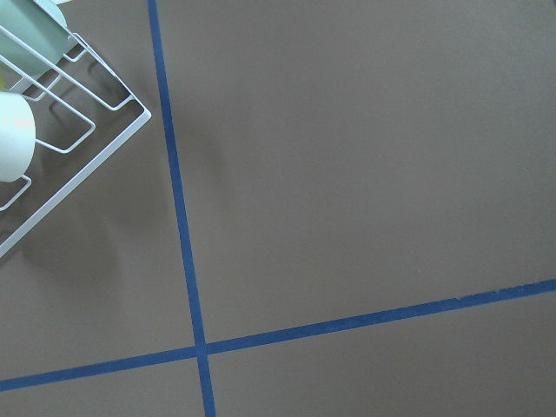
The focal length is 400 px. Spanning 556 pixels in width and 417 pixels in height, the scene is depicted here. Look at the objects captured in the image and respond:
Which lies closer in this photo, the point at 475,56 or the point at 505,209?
the point at 505,209

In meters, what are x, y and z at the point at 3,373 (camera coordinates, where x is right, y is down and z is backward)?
(-0.269, 0.158, -0.391)

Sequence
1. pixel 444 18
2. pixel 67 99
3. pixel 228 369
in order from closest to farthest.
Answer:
pixel 228 369 < pixel 444 18 < pixel 67 99

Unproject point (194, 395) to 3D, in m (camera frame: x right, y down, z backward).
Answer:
(-0.076, 0.167, -0.365)

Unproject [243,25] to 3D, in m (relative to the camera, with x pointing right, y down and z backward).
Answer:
(-0.036, -0.193, -0.420)

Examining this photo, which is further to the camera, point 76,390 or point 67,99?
point 67,99

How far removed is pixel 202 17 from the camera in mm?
427

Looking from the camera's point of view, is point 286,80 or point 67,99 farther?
point 67,99

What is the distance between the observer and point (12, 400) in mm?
386

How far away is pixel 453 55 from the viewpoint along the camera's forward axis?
0.387 meters

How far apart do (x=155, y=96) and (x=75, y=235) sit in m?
0.163

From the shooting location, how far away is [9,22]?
0.313m

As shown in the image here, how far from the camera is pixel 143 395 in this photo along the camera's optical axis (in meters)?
0.371

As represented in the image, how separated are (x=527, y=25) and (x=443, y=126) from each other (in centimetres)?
12.9

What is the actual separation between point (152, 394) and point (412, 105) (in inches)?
14.25

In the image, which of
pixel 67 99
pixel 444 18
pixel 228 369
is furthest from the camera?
pixel 67 99

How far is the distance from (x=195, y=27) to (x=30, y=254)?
11.38 inches

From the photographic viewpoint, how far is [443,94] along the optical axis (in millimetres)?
382

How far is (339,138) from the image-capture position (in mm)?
387

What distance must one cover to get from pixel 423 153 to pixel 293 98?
13.5 cm

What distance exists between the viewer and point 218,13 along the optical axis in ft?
1.398

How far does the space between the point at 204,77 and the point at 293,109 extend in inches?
3.90

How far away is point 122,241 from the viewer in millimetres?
398
